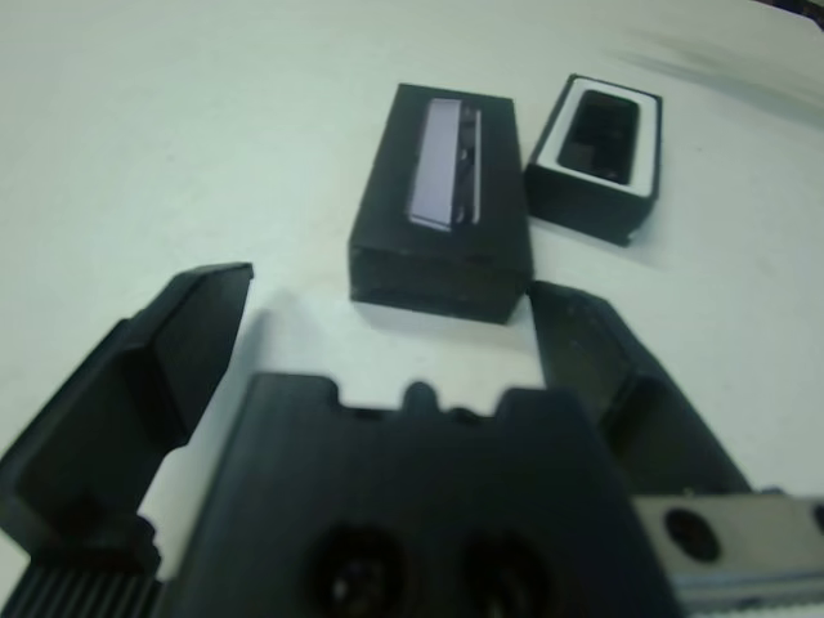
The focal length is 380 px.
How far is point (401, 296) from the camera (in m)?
0.13
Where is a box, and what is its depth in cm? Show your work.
Location: (439, 241)
Edge pixels: (366, 190), (527, 214)
Size in pixels = √((527 − 366)² + (214 − 190)²) = 163 px
Real size ≈ 5.5 cm
Distance = focal length × real size / size in pixels = 380 × 5.5 / 163 = 12.8 cm
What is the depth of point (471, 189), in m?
0.13
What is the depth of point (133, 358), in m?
0.07
